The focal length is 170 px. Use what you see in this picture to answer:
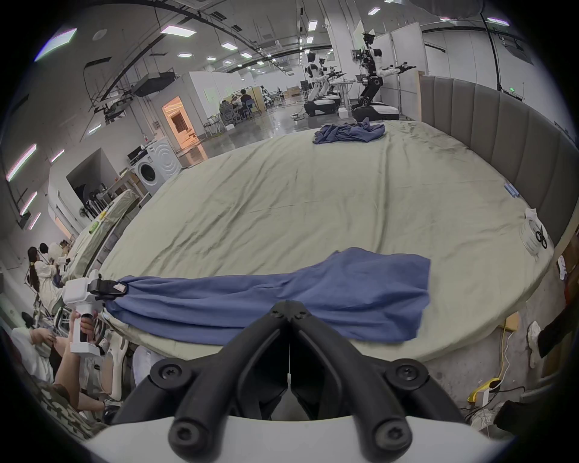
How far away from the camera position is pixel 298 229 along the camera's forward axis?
370 mm

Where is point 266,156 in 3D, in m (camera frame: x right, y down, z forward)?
(-0.108, -0.351, 0.747)

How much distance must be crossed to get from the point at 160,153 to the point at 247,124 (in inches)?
150.30

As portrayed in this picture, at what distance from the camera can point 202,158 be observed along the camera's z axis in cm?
350.4

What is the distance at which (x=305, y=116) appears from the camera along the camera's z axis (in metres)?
3.534

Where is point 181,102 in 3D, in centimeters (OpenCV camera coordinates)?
(-449.4, -539.7, 482.4)

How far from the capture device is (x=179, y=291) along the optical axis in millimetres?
291

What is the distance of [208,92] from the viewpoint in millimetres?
5036

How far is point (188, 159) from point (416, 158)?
5101mm

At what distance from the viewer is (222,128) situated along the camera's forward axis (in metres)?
5.456

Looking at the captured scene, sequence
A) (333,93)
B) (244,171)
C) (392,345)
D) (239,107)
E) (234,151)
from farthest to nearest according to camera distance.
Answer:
(239,107) > (333,93) > (234,151) > (244,171) > (392,345)

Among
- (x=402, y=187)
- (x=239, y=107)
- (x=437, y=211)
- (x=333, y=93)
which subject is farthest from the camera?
(x=239, y=107)

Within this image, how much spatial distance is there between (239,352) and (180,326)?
307mm

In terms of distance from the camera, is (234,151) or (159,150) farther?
(159,150)

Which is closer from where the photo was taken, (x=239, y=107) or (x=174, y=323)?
(x=174, y=323)

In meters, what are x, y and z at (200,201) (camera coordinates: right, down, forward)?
(-0.346, -0.119, 0.602)

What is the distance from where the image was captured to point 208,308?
25.5 centimetres

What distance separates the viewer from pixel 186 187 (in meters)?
0.779

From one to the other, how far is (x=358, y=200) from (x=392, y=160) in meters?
0.268

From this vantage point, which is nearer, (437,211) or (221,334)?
(221,334)

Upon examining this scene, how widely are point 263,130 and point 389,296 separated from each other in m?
4.240

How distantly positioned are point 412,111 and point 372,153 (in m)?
2.942

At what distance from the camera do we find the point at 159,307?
0.271 m
